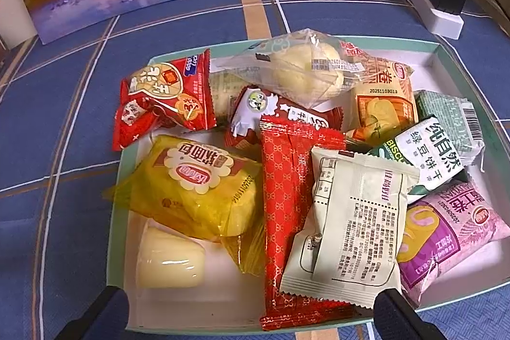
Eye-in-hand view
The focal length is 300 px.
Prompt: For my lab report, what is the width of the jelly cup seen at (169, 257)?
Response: 0.040 m

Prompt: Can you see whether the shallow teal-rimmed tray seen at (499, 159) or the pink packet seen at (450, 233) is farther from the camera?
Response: the shallow teal-rimmed tray

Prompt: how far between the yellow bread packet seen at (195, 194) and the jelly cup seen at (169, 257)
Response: 0.039 m

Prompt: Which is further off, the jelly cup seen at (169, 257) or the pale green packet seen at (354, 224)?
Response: the jelly cup

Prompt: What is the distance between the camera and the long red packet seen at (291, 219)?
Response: 0.158 m

